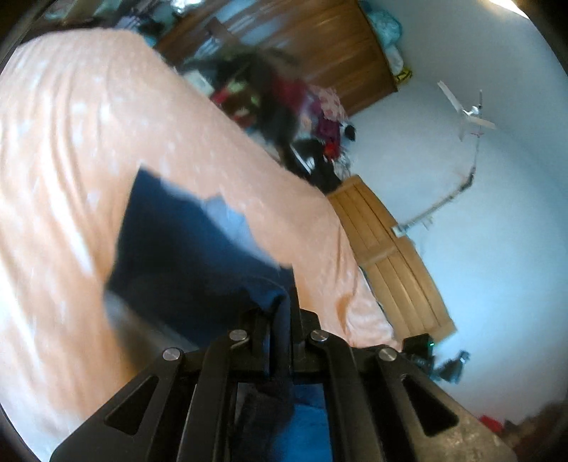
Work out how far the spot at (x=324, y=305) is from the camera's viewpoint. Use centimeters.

About 81.7 centimeters

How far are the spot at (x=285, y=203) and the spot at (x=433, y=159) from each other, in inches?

About 52.2 inches

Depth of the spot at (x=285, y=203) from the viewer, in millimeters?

About 1113 millimeters

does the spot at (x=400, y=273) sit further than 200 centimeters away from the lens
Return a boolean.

False

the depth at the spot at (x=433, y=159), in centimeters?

About 141.5 centimeters

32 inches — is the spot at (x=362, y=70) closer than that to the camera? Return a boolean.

False

